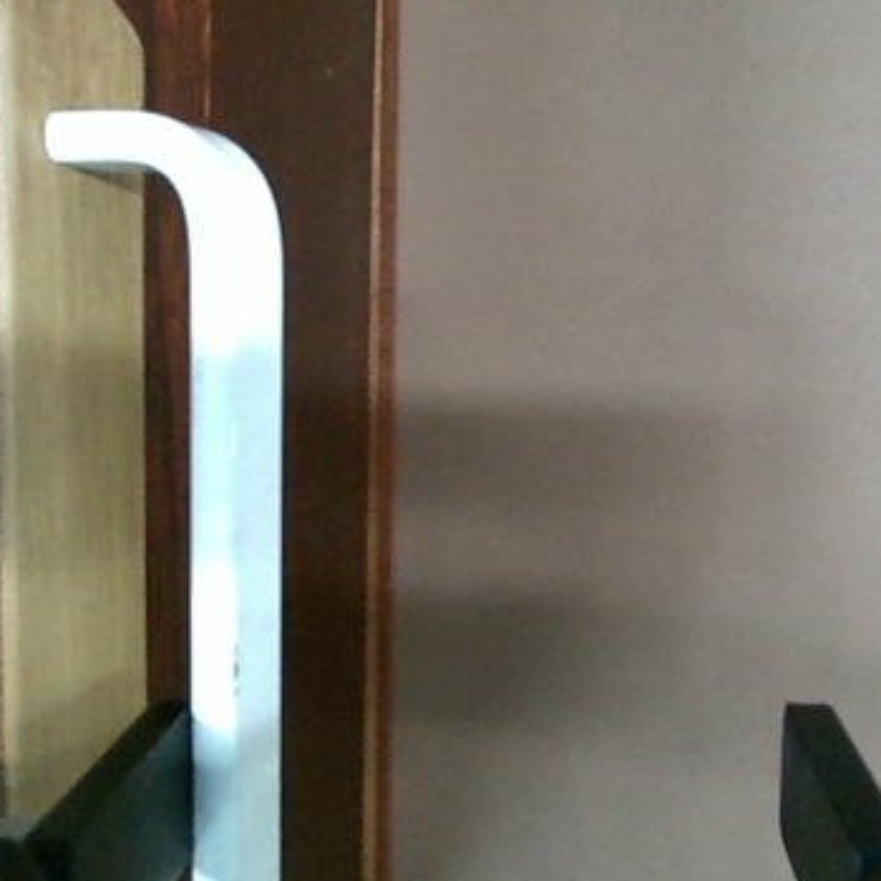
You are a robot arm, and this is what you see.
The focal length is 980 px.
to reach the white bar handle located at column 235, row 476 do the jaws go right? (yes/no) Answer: no
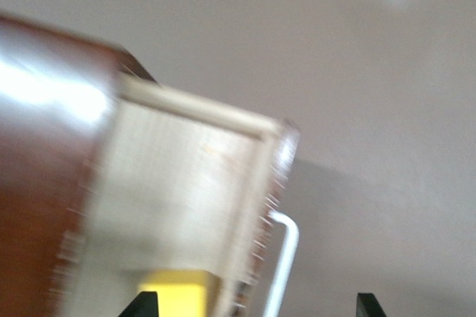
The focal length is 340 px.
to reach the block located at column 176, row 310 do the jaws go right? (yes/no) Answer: no
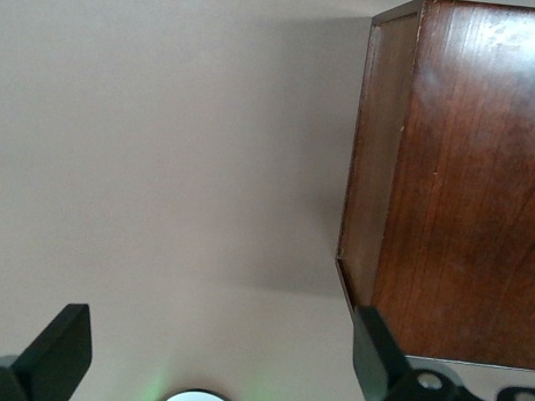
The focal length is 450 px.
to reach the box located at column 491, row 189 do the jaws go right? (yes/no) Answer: yes
